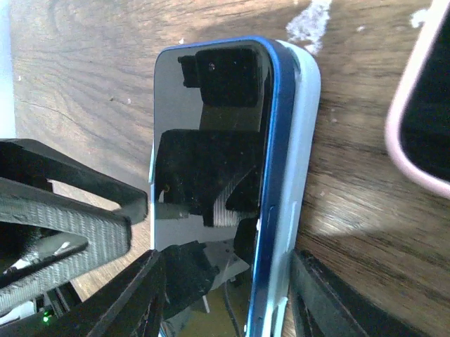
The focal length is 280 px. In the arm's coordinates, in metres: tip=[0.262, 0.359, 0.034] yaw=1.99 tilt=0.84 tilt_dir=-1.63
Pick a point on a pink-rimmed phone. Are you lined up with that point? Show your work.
Pink-rimmed phone: at (418, 123)
Spot straight below the gripper: (229, 266)
Offset right in the image ~ 0.051 m
Offset up in the image ~ 0.047 m
Image right, in the arm's axes = (cos(yaw), sin(yaw)) = (cos(1.99), sin(1.99)) = (-0.407, 0.913)
Image up, in the arm's axes = (-sin(yaw), cos(yaw)) = (-0.913, -0.407)
Move = offset right * image right + offset up * image up = 0.051 * (-0.407, 0.913) + 0.047 * (-0.913, -0.407) = (-0.064, 0.027) m
New position = tip + move = (0.262, 0.359) + (-0.064, 0.027) = (0.198, 0.386) m
Length of the move = sqrt((-0.064)**2 + 0.027**2) = 0.069 m
Lined up (within 0.02 m)? 0.069 >= 0.02, so no
